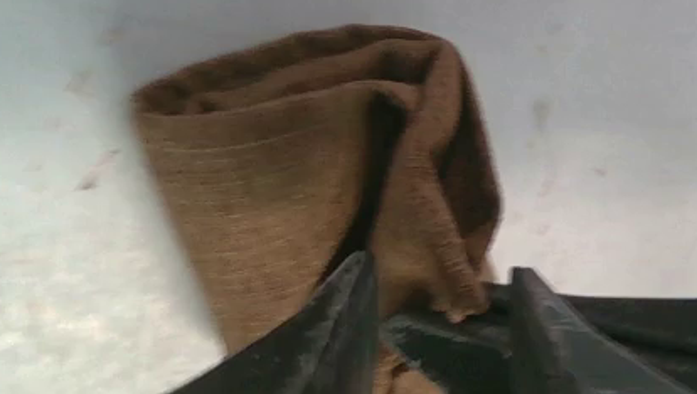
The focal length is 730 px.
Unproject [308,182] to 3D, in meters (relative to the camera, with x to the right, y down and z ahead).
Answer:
(-0.008, -0.003, 0.162)

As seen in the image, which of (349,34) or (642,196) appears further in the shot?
(642,196)

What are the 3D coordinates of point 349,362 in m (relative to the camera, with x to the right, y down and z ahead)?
(0.000, 0.027, 0.119)

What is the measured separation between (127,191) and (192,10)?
0.04 metres

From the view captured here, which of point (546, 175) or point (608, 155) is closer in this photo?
point (546, 175)

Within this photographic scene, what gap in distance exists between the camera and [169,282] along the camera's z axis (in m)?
0.19

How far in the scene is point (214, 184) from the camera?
0.532ft

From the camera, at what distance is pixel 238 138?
157 mm

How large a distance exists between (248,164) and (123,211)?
0.115ft

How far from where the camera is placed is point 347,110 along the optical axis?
0.16m

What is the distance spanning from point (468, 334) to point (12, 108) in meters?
0.10

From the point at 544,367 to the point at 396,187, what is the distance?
63 mm

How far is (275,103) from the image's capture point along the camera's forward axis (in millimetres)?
156

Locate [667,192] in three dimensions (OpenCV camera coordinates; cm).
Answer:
(15.7, -0.2, 34.0)

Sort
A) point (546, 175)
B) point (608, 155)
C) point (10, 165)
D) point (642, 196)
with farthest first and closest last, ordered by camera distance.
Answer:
point (642, 196), point (608, 155), point (546, 175), point (10, 165)

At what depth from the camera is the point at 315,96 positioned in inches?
6.12

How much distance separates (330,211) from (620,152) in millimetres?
181

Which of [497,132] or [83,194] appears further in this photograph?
[497,132]

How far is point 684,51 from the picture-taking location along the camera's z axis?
30.2 centimetres

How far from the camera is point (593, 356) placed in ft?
0.30

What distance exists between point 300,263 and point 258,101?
0.04m

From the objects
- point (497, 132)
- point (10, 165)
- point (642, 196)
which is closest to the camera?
point (10, 165)

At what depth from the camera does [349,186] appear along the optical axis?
16.5 cm
